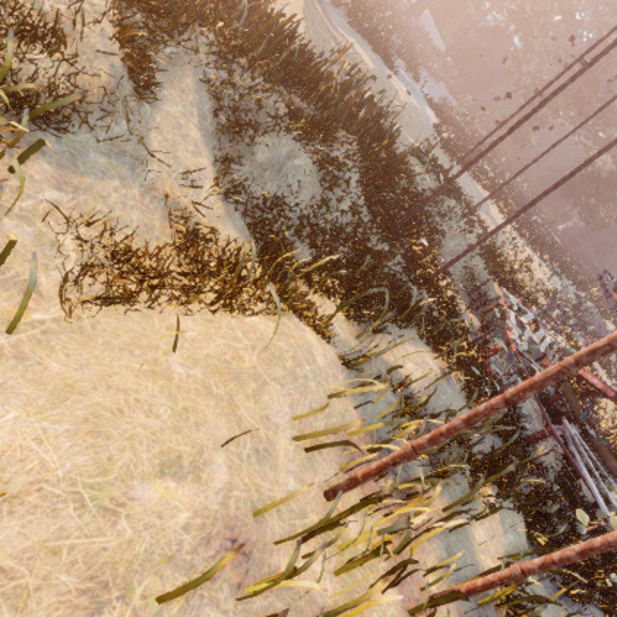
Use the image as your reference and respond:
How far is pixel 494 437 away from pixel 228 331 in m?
8.56

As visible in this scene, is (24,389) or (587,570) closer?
(24,389)

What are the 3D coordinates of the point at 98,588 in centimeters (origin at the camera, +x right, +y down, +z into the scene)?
(-155, 209, 370)

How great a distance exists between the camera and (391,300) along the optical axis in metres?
12.0

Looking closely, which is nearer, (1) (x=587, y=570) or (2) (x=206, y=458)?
(2) (x=206, y=458)

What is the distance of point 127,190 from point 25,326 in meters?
2.98

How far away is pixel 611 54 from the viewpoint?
61.2 m

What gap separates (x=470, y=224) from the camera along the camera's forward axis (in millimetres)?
21159

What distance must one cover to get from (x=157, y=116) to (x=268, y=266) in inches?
129

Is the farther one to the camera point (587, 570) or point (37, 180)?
point (587, 570)

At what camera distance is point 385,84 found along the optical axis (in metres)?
26.4

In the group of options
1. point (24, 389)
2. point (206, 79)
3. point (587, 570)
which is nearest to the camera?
point (24, 389)

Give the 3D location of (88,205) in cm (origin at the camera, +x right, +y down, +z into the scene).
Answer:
(-300, -143, 674)

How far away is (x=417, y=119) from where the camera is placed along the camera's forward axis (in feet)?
90.6

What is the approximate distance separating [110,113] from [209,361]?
4.06 metres

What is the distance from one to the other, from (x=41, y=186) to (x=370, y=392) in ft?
20.3

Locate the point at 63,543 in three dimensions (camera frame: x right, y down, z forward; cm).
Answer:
(-185, 179, 379)

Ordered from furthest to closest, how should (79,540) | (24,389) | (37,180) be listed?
(37,180), (24,389), (79,540)

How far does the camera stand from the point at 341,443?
6147 millimetres

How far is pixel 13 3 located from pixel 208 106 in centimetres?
359

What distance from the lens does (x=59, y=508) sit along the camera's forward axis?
393 centimetres

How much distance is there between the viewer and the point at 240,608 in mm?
4256

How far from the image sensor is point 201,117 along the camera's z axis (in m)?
9.50
